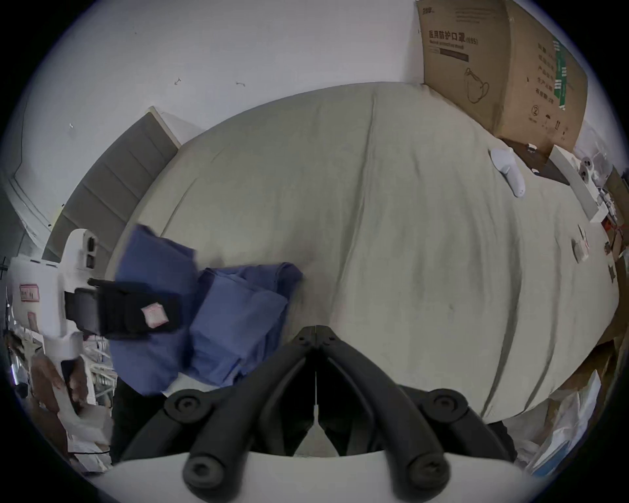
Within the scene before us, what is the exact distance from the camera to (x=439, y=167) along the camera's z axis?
10.46 inches

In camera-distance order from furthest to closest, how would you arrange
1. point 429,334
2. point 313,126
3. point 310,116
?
point 310,116, point 313,126, point 429,334

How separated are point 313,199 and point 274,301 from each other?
17.7 cm

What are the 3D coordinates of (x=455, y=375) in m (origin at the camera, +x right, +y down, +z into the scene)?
(0.151, 0.132, 0.131)

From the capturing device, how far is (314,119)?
46.3cm

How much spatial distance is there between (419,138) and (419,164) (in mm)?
105

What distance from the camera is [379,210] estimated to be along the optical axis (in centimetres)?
25.2

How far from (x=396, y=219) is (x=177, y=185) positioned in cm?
68.6

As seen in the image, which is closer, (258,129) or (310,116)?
(310,116)

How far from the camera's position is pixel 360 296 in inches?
8.02

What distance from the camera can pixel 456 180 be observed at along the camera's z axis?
244 millimetres

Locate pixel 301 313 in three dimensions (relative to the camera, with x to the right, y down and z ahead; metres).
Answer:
(-0.015, 0.073, 0.211)

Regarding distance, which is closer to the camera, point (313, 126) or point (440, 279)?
point (440, 279)

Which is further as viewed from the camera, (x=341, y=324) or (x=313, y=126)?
(x=313, y=126)

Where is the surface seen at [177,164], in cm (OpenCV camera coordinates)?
(-66.0, -41.8, 67.2)

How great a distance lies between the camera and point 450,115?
0.356 metres

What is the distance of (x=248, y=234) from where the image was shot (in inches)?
11.56

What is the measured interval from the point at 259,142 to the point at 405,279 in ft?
1.679

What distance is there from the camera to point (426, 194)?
0.805 feet

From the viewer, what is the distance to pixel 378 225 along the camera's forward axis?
24.1 centimetres

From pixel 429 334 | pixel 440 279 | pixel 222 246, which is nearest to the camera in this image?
pixel 429 334

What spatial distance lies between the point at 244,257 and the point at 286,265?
0.296 feet

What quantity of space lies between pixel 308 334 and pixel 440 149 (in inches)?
16.37
